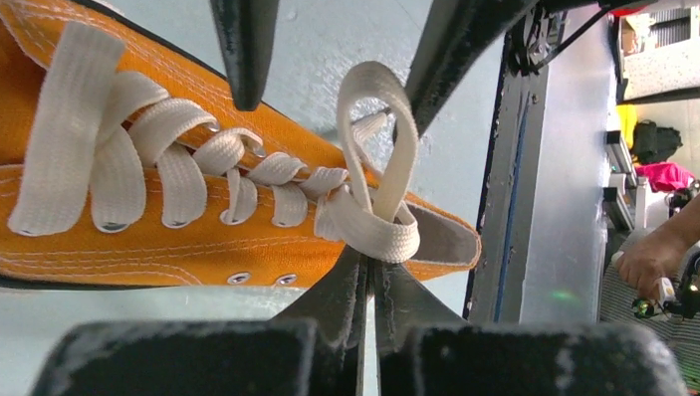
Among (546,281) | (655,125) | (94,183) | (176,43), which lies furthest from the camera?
(655,125)

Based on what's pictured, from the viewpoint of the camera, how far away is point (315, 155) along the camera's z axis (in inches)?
6.30

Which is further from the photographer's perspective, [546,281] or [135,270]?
[546,281]

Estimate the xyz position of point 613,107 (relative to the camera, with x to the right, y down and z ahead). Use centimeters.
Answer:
(57.4, -19.6, 88.6)

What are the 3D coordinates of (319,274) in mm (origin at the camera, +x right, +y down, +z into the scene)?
(-12, 30, 171)

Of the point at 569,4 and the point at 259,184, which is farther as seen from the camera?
the point at 569,4

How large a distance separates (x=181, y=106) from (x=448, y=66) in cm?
7.6

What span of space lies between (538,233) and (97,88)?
1.628 ft

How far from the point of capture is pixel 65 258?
0.12m

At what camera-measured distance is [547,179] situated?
1.742ft

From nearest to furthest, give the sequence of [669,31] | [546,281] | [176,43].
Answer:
[176,43]
[546,281]
[669,31]

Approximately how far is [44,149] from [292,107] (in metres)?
0.14

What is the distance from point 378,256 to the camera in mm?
113

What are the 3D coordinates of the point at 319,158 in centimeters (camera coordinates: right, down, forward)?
(-1.1, -1.5, 16.0)

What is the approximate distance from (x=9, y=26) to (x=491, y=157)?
37.4cm

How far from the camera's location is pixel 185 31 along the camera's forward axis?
18.0 cm

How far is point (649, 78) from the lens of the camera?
371.3cm

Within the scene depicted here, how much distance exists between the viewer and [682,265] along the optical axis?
68.5 centimetres

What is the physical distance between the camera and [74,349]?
0.04 metres

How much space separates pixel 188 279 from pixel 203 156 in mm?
43

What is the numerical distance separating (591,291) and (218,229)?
77.1 cm

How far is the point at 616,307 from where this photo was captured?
2.611ft

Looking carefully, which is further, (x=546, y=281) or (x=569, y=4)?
(x=546, y=281)
